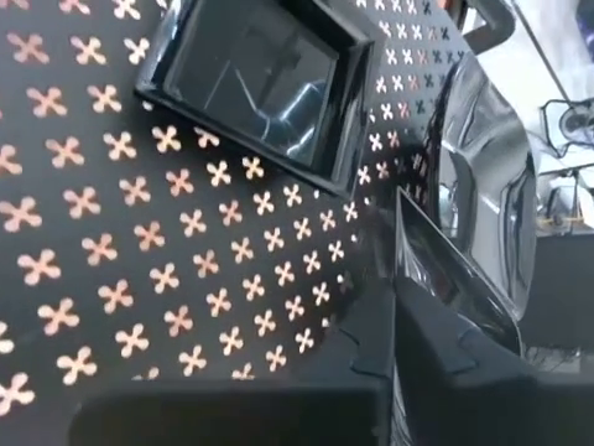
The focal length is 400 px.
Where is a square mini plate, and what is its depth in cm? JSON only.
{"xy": [261, 67], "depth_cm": 12.3}
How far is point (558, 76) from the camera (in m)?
2.914
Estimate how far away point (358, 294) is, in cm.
14.6
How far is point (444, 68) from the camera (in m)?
0.196
